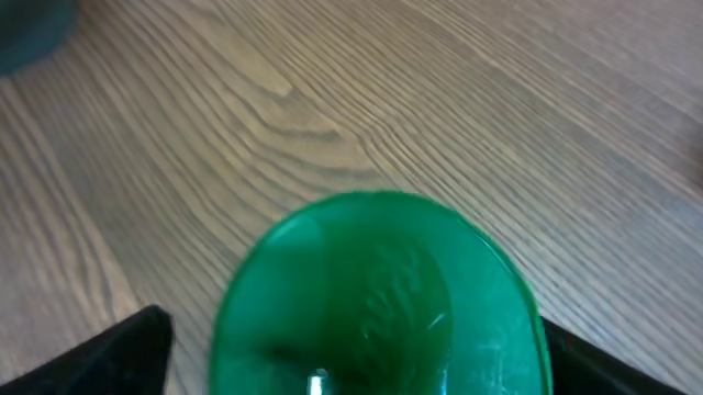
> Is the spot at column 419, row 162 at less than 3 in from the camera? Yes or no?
No.
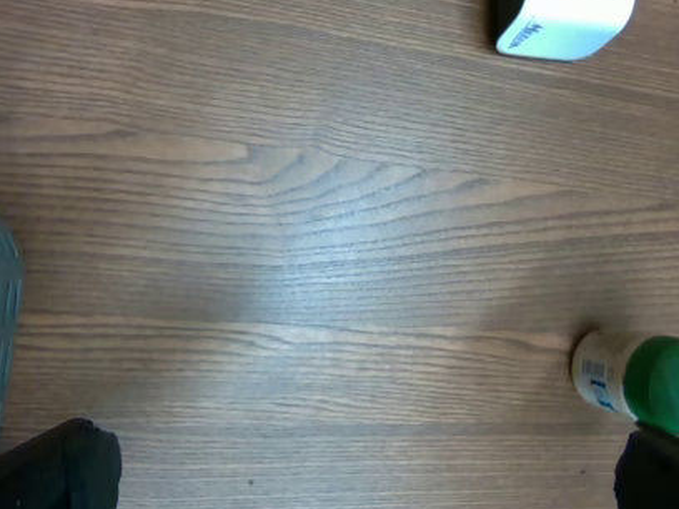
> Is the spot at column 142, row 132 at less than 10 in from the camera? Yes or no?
No.
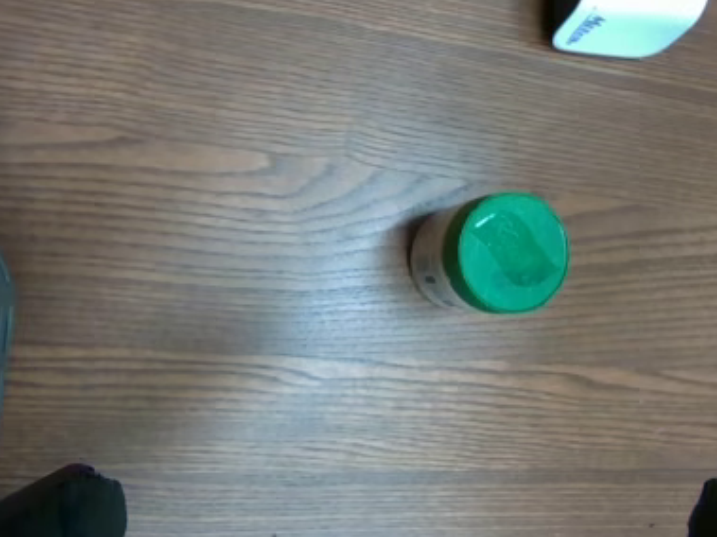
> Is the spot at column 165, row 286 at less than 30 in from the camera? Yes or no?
Yes.
